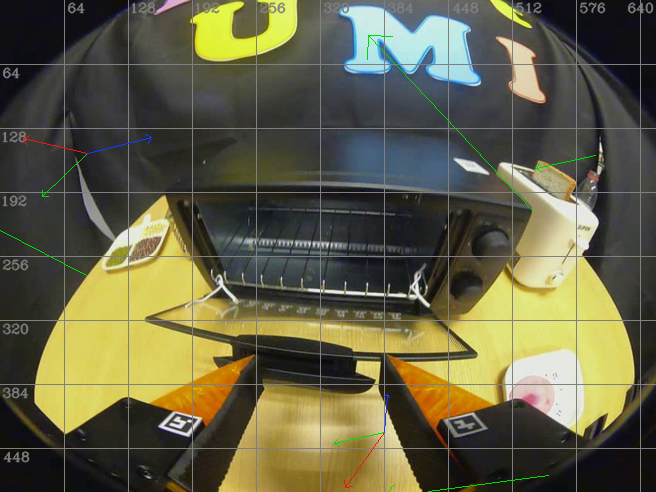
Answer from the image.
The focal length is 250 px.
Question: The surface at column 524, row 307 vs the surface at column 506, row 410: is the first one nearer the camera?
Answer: nope

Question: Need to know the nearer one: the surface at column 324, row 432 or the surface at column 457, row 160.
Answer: the surface at column 324, row 432

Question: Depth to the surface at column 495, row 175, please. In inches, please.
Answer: 8.5 in

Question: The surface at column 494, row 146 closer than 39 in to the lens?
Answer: yep

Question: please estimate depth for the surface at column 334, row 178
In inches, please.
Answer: 7.3 in

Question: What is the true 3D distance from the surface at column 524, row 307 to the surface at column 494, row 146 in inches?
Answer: 22.4 in

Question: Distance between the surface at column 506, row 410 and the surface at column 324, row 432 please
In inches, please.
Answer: 7.7 in

